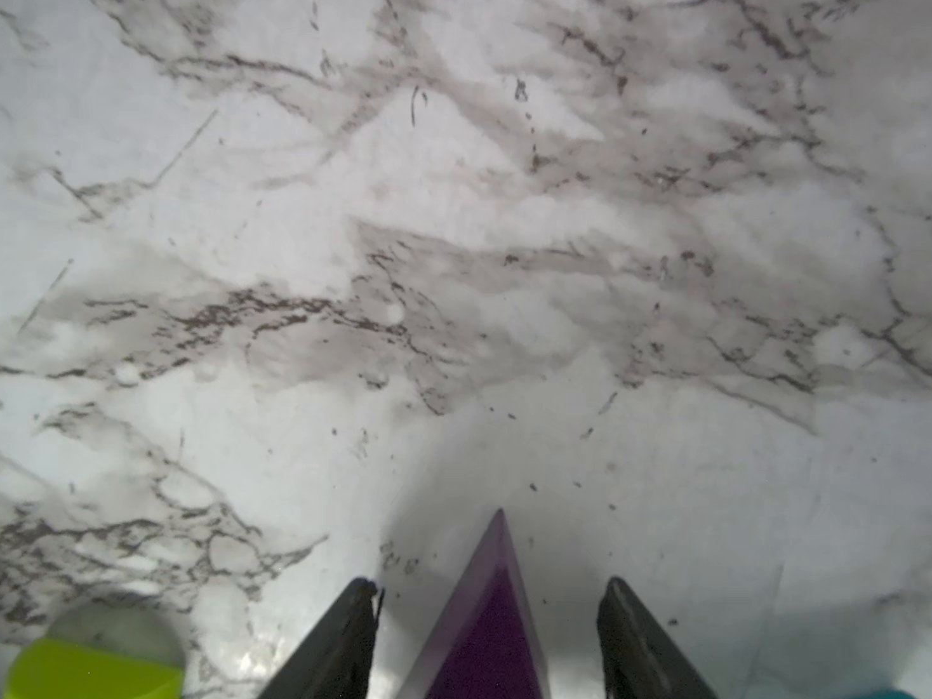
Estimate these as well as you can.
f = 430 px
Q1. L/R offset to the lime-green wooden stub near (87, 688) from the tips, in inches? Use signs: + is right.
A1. -3.5

